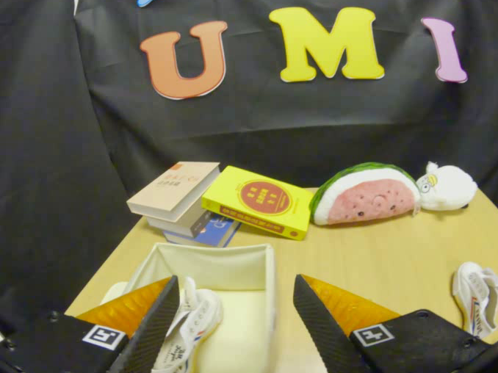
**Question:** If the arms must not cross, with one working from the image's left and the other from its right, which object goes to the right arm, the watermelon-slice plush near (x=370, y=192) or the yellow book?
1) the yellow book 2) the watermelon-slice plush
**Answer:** 2)

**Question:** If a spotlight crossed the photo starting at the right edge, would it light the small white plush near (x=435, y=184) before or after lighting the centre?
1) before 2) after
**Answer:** 1)

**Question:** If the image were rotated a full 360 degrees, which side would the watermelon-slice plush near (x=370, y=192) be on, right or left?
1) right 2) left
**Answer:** 1)

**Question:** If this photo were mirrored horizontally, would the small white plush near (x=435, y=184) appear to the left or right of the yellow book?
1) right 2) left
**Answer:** 2)

